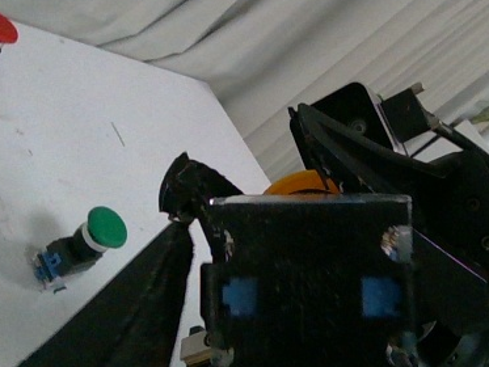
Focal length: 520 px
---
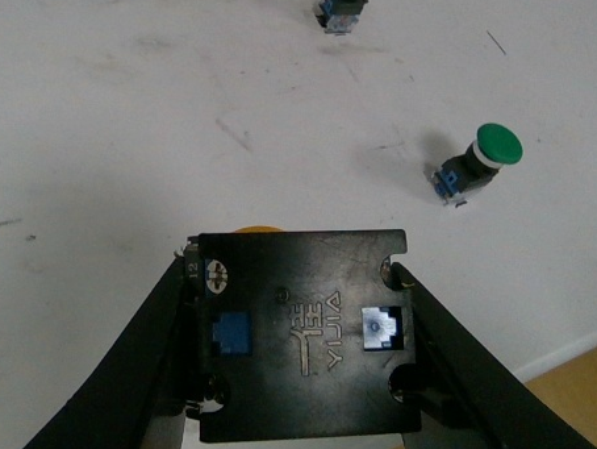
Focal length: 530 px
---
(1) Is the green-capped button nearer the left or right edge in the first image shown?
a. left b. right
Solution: a
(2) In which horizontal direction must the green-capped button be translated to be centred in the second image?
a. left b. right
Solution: a
